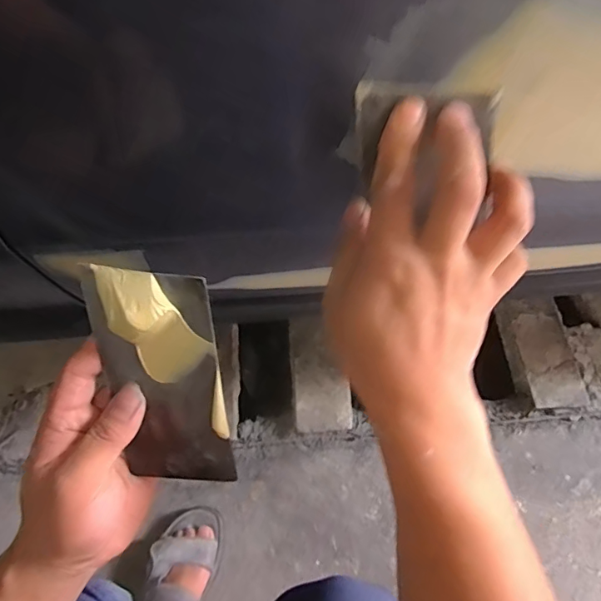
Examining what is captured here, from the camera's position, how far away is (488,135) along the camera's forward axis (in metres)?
0.255

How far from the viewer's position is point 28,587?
26.4 centimetres

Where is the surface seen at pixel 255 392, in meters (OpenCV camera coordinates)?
(-0.099, 0.205, 1.068)

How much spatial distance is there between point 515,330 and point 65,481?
85.0cm

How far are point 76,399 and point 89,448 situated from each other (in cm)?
3.0

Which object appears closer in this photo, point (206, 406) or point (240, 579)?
point (206, 406)

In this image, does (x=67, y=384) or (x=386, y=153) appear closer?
(x=386, y=153)

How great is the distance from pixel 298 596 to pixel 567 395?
1.969ft

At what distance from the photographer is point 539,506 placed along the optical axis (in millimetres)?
777

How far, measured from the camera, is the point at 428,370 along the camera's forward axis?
0.774 ft

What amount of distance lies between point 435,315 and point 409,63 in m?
0.119

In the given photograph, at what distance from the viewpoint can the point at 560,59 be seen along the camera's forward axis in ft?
0.761

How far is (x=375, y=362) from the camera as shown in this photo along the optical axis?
0.238 m

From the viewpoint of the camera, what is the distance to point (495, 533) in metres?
0.244

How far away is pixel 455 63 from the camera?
22.6 centimetres

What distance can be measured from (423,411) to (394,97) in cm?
15.6

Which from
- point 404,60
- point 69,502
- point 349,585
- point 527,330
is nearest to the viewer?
point 404,60

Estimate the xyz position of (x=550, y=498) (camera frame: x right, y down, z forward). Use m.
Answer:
(0.409, 0.323, 0.782)

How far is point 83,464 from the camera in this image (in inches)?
10.17

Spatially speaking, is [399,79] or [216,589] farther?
[216,589]

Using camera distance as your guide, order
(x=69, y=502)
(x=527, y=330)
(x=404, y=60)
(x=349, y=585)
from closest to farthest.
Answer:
(x=404, y=60) → (x=69, y=502) → (x=349, y=585) → (x=527, y=330)

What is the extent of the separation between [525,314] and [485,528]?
772 millimetres

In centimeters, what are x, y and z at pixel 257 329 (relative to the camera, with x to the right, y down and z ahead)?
(-10.2, 6.8, 114.0)
